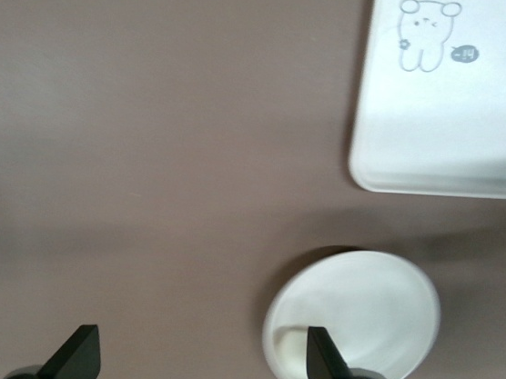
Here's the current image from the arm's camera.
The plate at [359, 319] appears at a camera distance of 42.4 cm.
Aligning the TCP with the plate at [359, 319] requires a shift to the right.
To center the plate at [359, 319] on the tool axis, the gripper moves 17.2 cm right and 8.8 cm down.
